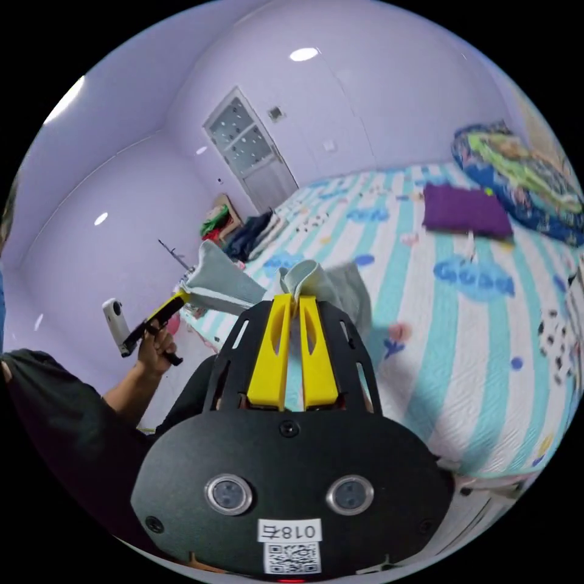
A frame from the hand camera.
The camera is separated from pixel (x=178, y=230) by 7.6 feet.
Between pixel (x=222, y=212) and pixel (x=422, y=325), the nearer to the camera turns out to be pixel (x=422, y=325).
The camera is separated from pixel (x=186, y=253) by 8.2 feet.
